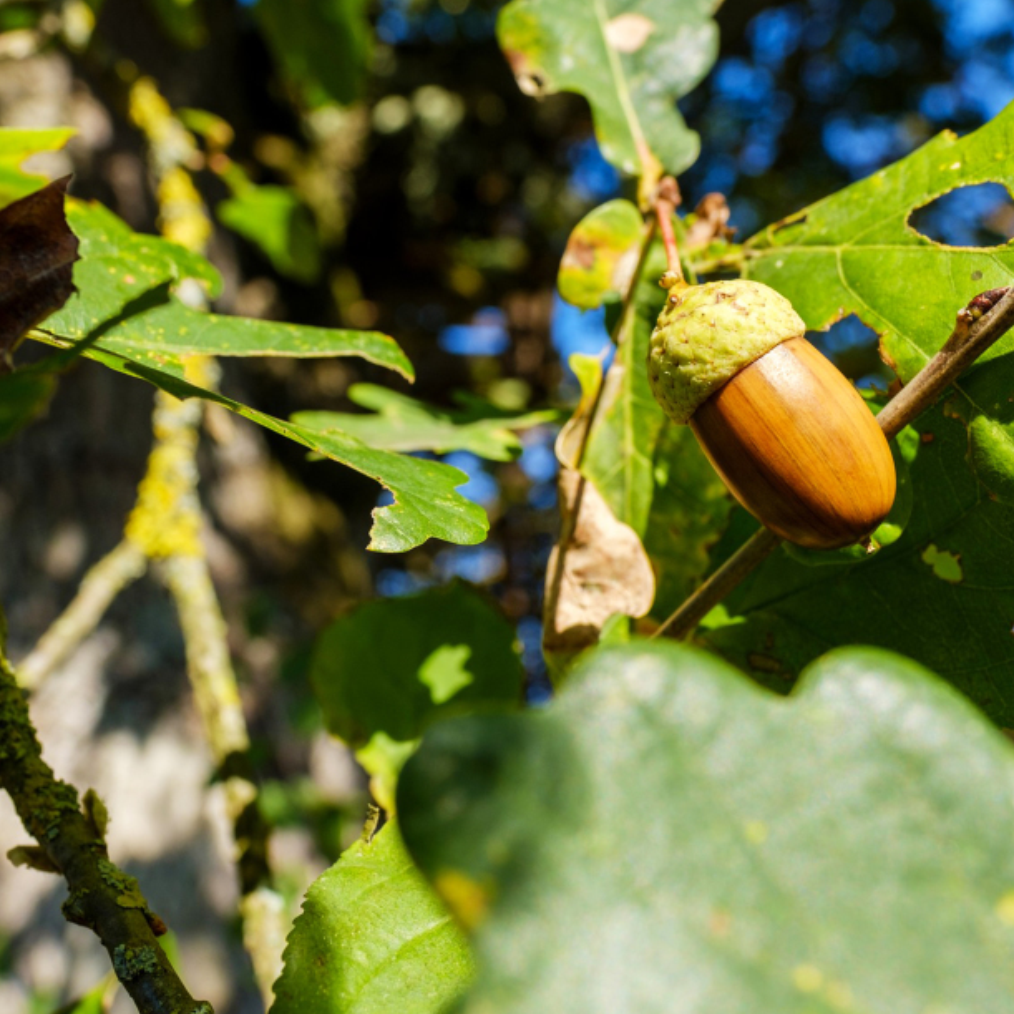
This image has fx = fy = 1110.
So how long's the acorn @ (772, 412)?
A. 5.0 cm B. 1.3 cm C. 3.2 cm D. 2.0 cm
C.

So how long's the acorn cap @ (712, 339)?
1.7 cm.

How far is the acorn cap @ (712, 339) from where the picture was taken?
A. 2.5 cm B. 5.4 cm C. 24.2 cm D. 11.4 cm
D.

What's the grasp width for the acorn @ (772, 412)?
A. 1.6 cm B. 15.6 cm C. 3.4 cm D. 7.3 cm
A.

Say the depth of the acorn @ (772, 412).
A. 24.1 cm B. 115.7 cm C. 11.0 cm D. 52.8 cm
C.

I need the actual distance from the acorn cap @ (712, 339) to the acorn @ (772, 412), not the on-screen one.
1.0 cm.

